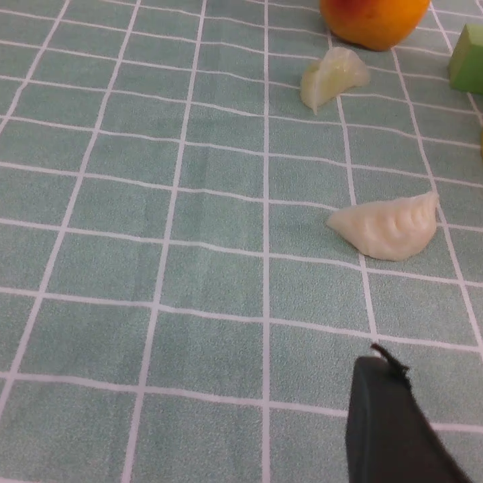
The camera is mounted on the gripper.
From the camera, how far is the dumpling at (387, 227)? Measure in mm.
292 mm

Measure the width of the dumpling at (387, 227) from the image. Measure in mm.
30 mm

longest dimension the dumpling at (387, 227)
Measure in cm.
4.7 cm

